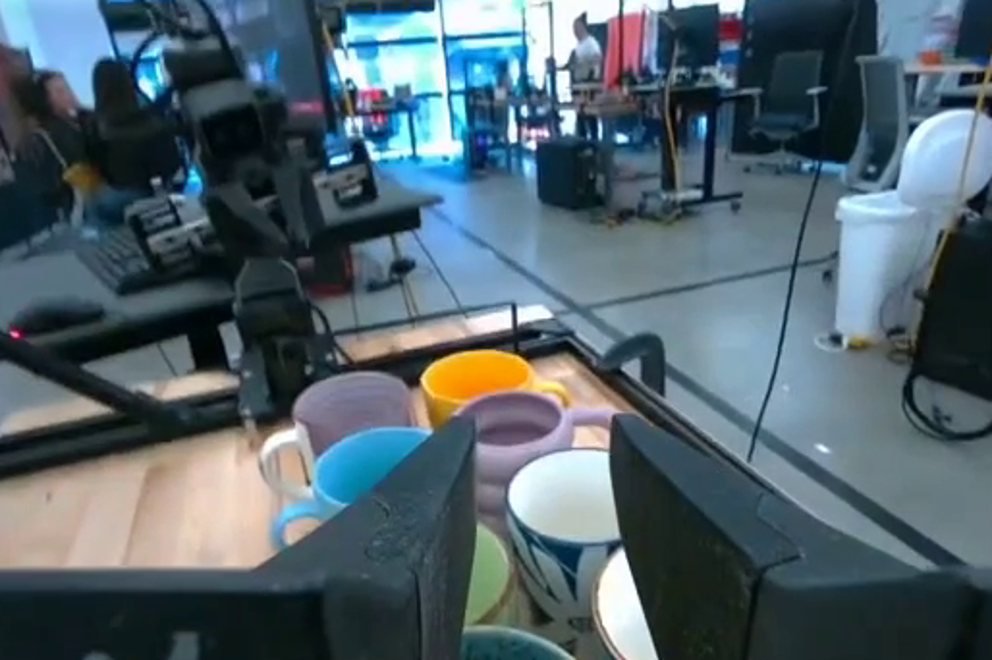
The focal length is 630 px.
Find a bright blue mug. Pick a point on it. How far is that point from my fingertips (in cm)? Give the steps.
Where the fingertips would meet: at (551, 435), depth ~ 10.9 cm
Bright blue mug: at (369, 452), depth ~ 42.8 cm
Forward = object depth - fingertip depth = 42.8 - 10.9 = 31.9 cm
Right of the fingertips ~ -9.3 cm
Down from the fingertips ~ 6.6 cm
Distance = sqrt(forward**2 + right**2 + down**2) = sqrt(31.9**2 + (-9.3)**2 + 6.6**2) = 33.9 cm
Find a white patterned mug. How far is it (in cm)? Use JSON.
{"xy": [562, 502], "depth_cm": 34.8}
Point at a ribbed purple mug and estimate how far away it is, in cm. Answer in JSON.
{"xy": [523, 421], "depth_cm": 45.1}
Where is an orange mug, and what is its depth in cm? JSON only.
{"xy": [477, 373], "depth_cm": 53.0}
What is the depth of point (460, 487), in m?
0.081
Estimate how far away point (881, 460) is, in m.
1.835
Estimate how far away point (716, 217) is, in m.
4.486
